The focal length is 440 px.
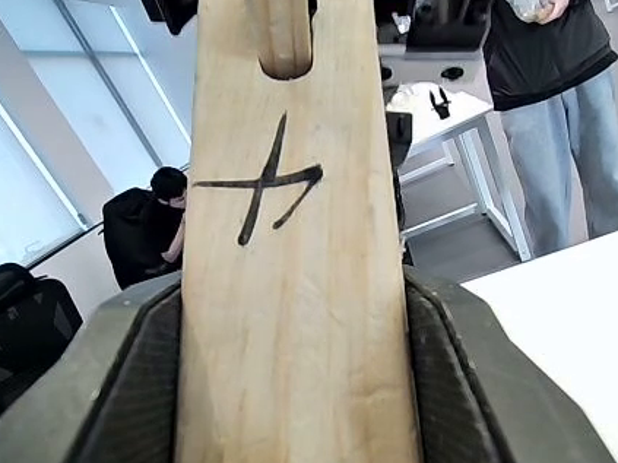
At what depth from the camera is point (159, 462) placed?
0.071 m

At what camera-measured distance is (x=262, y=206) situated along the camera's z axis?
0.304 ft

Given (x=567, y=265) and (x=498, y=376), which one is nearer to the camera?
(x=498, y=376)

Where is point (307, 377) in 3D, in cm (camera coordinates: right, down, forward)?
(0.0, 2.7, 7.9)

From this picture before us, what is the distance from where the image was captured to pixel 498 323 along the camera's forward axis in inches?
2.82

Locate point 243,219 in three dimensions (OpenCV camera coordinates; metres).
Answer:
(-0.014, -0.002, 0.092)

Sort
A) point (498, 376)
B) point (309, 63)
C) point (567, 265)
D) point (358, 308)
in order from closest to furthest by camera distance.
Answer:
point (498, 376)
point (358, 308)
point (309, 63)
point (567, 265)

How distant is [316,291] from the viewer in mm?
85

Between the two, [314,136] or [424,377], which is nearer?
[424,377]

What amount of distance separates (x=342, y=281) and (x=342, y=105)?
4.0cm

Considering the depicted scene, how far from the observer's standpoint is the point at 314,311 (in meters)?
0.084

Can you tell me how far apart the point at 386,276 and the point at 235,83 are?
0.057m

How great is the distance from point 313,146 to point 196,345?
0.048 meters

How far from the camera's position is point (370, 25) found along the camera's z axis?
0.358 feet

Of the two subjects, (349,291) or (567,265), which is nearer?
(349,291)

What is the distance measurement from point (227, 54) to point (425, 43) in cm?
8.5

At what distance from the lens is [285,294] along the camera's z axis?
85mm

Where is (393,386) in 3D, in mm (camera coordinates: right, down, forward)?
(15, 28, 78)

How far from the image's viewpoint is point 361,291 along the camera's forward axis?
8.5 cm

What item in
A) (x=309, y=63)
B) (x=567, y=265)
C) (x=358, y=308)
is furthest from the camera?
(x=567, y=265)

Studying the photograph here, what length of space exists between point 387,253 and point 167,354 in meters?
0.046

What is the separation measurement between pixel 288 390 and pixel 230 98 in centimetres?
6.6

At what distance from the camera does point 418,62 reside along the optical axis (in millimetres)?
172
